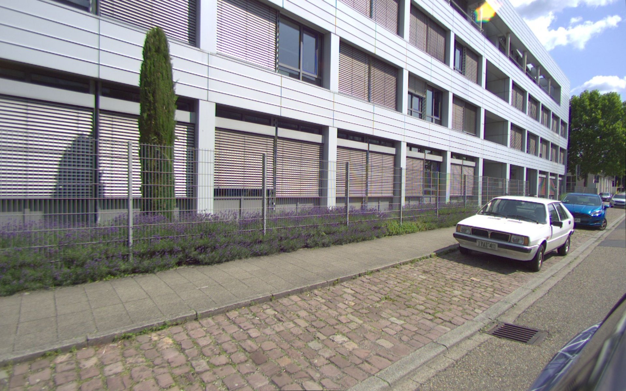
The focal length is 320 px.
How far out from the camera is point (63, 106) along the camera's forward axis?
21.6 ft

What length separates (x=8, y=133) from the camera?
6032 millimetres

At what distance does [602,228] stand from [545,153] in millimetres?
24558

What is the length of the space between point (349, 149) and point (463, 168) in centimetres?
1077

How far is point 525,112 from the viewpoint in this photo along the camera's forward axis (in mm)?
27820

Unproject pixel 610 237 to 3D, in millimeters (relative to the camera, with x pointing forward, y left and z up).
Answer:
(11133, -10386, -1524)

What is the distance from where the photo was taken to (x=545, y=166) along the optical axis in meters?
33.1

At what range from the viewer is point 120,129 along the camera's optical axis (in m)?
7.28

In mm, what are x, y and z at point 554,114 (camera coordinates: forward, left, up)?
(36812, -27973, 8476)

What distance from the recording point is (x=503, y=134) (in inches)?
1005

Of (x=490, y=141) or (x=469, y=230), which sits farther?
(x=490, y=141)

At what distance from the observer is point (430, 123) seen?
1646 cm

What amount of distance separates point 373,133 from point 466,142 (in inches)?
367

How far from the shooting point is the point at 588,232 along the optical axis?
12.0m

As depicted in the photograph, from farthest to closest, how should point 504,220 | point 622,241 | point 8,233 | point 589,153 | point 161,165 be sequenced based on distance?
1. point 589,153
2. point 622,241
3. point 504,220
4. point 161,165
5. point 8,233

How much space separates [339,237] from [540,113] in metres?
34.1

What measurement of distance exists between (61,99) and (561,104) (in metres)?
47.1

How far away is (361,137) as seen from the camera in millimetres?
13522

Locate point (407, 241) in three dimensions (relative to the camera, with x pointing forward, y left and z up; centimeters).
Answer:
(829, -251, -122)

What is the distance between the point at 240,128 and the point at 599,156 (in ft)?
174

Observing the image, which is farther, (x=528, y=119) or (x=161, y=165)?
(x=528, y=119)

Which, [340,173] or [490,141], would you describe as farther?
[490,141]

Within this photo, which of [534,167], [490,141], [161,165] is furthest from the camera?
[534,167]
